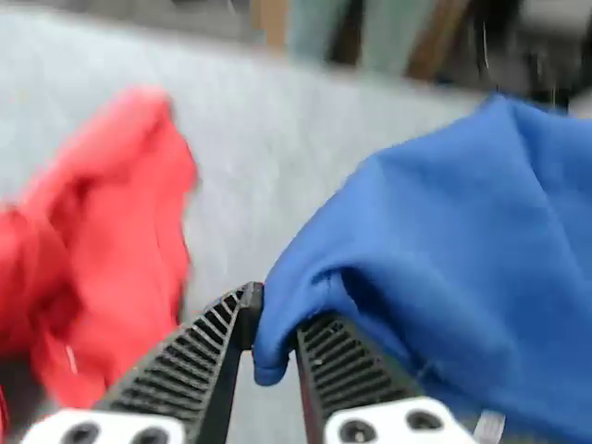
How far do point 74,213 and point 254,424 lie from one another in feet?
0.735

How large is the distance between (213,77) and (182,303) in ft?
0.791

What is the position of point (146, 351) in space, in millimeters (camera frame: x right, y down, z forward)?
(-97, 92, 294)

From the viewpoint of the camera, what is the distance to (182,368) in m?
0.093

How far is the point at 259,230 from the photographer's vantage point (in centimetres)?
35.1

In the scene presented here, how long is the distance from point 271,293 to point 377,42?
0.877 m

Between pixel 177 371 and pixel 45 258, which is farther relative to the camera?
pixel 45 258

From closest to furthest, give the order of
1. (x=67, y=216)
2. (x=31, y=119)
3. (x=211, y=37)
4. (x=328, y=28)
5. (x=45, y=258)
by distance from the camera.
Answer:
(x=45, y=258) < (x=67, y=216) < (x=31, y=119) < (x=328, y=28) < (x=211, y=37)

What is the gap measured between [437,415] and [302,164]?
32.2 cm

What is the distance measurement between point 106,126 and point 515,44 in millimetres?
1579

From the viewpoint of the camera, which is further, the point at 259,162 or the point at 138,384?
the point at 259,162

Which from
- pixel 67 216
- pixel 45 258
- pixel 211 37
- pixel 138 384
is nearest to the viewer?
pixel 138 384

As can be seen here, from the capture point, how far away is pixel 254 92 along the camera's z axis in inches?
16.82

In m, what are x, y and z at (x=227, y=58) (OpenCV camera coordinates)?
(-0.063, -0.170, 0.451)

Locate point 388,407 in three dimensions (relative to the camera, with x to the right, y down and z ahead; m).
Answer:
(0.018, 0.034, 0.076)

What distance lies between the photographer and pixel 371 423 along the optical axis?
0.237 ft

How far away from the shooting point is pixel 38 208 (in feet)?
1.100

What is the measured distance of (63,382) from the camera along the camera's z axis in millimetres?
279

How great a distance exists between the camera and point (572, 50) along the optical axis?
1.443 meters

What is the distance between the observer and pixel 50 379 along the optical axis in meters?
0.282

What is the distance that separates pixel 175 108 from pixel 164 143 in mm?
43

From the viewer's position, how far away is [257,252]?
341 mm

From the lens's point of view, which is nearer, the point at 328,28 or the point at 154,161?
the point at 154,161
